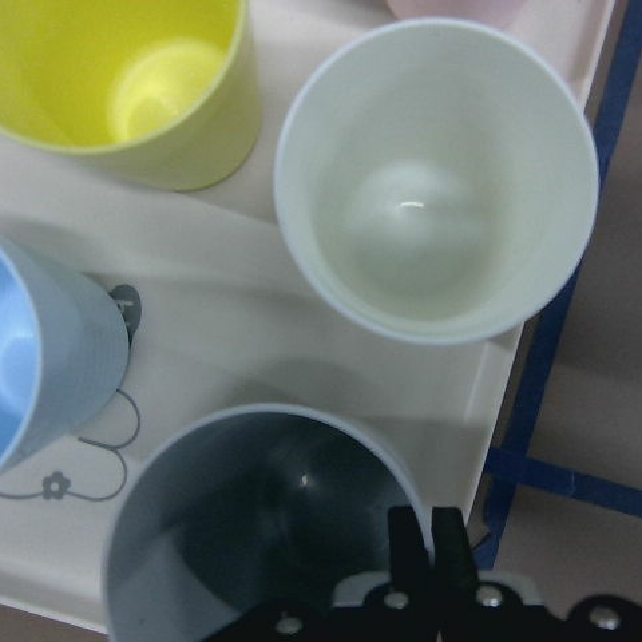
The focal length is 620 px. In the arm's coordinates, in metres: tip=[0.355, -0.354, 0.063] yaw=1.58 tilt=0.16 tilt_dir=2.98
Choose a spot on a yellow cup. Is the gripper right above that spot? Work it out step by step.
Yellow cup: pixel (134, 87)
Where the gripper would land: (407, 488)
Gap right in the picture ≈ -0.096 m
Gap up in the picture ≈ 0.148 m
Picture right, in the arm's axes = (cos(yaw), sin(yaw)) = (cos(1.58), sin(1.58)) = (-0.009, 1.000)
Picture up, in the arm's axes = (-sin(yaw), cos(yaw)) = (-1.000, -0.009)
Move = gap right × picture right + gap up × picture up = -0.096 × (-0.009, 1.000) + 0.148 × (-1.000, -0.009) = (-0.147, -0.097) m
Goal = tip + move = (0.355, -0.354) + (-0.147, -0.097) = (0.208, -0.451) m
Distance to move = √((-0.147)² + (-0.097)²) = 0.176 m
Lined up (within 0.02 m)? 0.176 ≥ 0.02, so no
